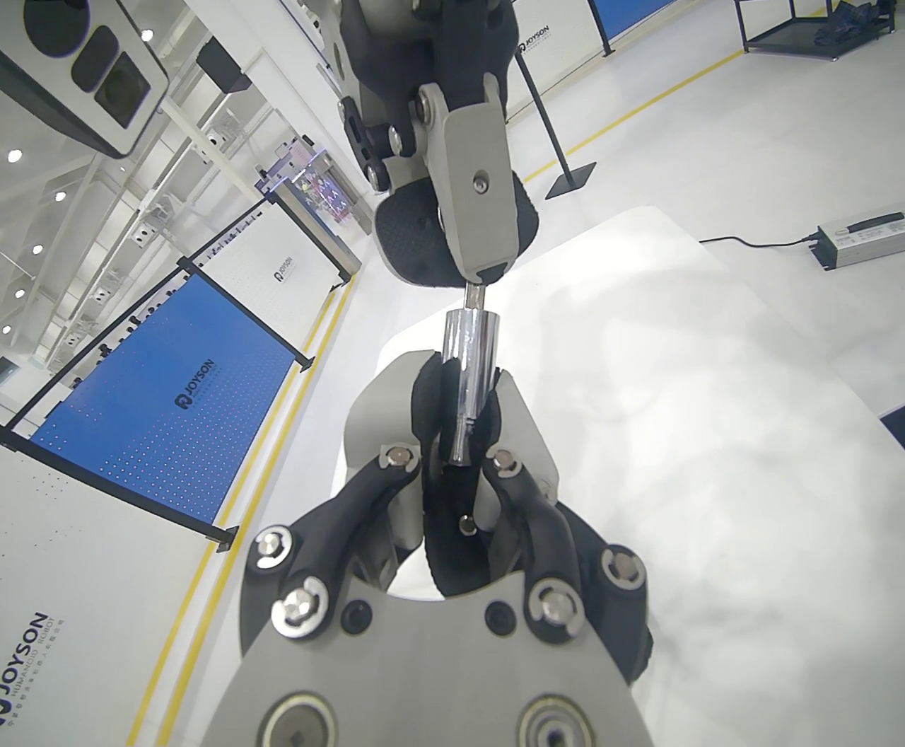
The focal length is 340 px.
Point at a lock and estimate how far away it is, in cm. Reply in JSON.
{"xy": [469, 352], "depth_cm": 10.8}
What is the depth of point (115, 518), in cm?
160.9
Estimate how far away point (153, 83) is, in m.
0.098
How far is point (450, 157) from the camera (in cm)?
9.1
